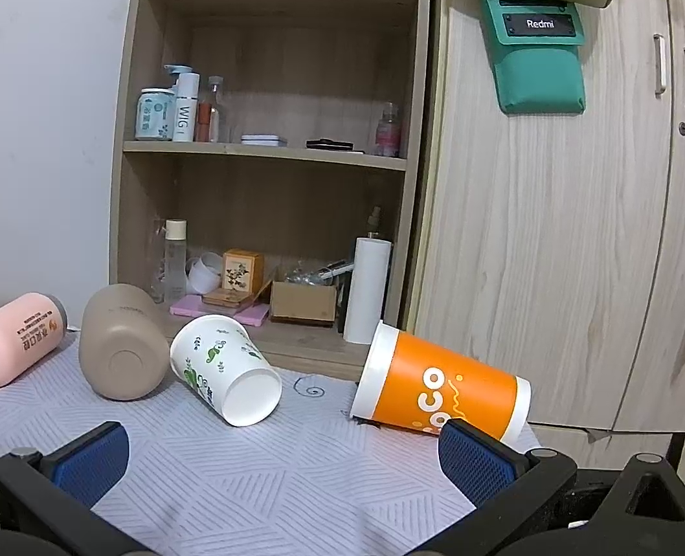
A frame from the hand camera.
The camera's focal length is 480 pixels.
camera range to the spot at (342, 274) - 37.1 inches.
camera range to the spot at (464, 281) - 26.2 inches.
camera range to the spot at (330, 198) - 38.8 inches.
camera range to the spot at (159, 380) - 14.0 inches.
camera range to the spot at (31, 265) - 44.1 inches.
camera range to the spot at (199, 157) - 38.3 inches.
